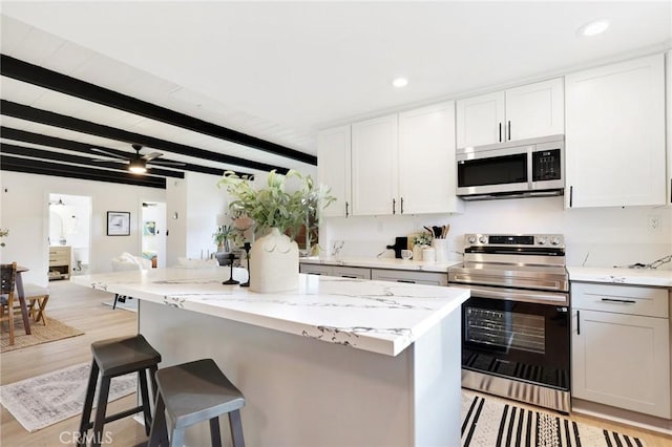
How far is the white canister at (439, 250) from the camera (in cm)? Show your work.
Endpoints: (439, 238), (442, 262)
Real size ≈ 23.0 cm
Apparent size = √((442 − 439)² + (262 − 238)²) = 24 px
Focal length ≈ 320 px
Depth = focal length × real size ÷ apparent size = 320 × 23.0 ÷ 24 = 306.7 cm
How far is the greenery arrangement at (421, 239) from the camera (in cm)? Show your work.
Endpoints: (409, 239), (431, 239)
Real size ≈ 22.4 cm
Apparent size = 431 − 409 = 22 px
Depth = focal length × real size ÷ apparent size = 320 × 22.4 ÷ 22 = 325.8 cm
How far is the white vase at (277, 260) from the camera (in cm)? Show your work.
Endpoints: (274, 228), (274, 292)
Real size ≈ 28.7 cm
Apparent size = 292 − 228 = 64 px
Depth = focal length × real size ÷ apparent size = 320 × 28.7 ÷ 64 = 143.5 cm
